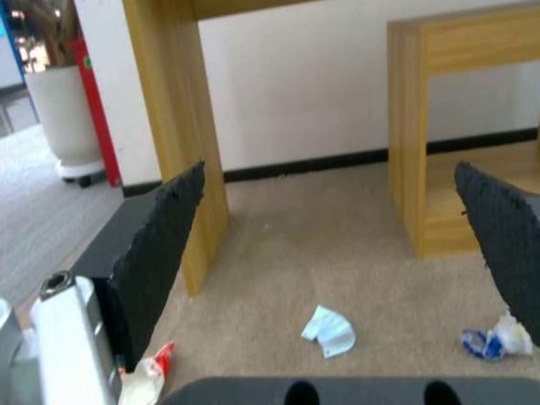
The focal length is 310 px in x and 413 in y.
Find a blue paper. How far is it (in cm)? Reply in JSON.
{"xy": [329, 332], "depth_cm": 68.6}
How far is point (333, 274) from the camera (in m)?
0.865
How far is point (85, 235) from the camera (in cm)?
124.2
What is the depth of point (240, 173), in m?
1.439
